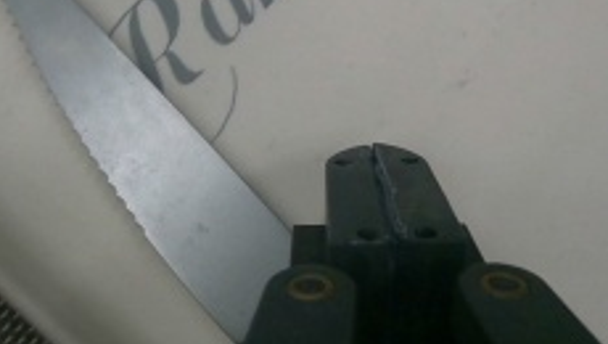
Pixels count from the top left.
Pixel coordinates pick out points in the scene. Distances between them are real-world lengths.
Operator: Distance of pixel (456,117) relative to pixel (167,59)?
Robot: about 6.0 cm
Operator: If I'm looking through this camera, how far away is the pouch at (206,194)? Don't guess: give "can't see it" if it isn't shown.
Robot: can't see it
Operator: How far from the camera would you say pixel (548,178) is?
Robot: about 11.5 cm
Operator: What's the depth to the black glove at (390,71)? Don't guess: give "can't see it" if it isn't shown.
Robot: can't see it
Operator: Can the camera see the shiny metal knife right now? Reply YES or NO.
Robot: YES
